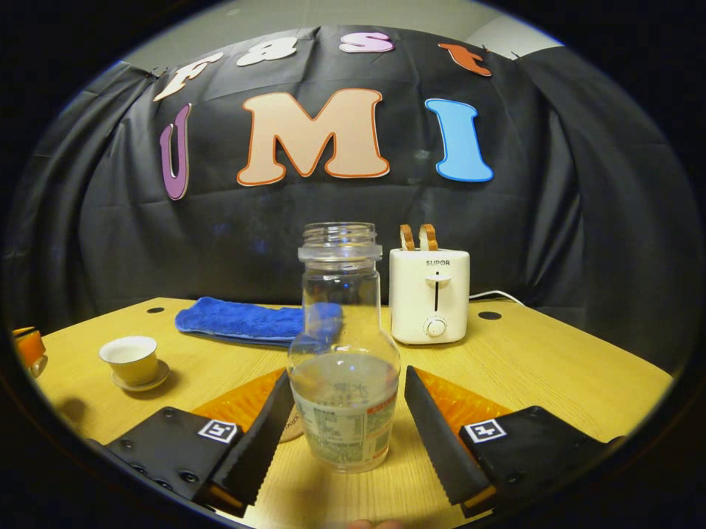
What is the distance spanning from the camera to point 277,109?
0.53 m

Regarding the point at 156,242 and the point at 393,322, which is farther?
the point at 156,242

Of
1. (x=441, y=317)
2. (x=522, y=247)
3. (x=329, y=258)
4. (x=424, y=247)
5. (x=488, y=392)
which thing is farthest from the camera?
(x=522, y=247)

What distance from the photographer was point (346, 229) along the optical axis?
0.11m

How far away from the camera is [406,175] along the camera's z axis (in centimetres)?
57.6

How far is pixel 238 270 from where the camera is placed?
63.2 cm

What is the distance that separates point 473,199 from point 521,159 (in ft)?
0.92

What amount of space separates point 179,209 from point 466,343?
84.5 cm

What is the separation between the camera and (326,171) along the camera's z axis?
0.58m

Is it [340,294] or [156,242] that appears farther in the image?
[156,242]

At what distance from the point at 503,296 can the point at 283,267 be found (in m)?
0.69

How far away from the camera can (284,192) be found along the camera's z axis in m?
0.59

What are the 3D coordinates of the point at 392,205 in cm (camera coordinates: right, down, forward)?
(10.4, -17.8, 59.3)

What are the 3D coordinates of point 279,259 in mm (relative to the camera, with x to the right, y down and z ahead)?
(-204, -16, 626)

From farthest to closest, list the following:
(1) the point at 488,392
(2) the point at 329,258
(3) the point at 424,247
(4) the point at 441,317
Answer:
(3) the point at 424,247
(4) the point at 441,317
(1) the point at 488,392
(2) the point at 329,258

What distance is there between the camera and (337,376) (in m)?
0.10

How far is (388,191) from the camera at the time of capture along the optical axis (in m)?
0.59

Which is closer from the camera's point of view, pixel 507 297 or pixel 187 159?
pixel 187 159

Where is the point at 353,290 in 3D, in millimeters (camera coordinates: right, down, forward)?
(0, 14, 109)

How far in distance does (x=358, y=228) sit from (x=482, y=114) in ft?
2.68

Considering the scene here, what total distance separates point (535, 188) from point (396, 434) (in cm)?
82.7

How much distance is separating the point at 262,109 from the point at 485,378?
0.90 m

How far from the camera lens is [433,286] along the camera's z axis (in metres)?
0.37
